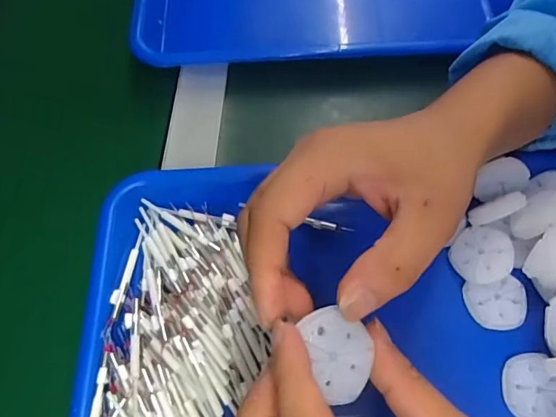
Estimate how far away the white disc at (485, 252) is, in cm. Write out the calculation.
Endpoints: (448, 255), (514, 255)
Physical size ≈ 4.3 cm
Size in pixels = 514 − 448 = 66 px
Focal length ≈ 470 px
Depth = focal length × physical size / size in pixels = 470 × 4.3 / 66 = 30.6 cm
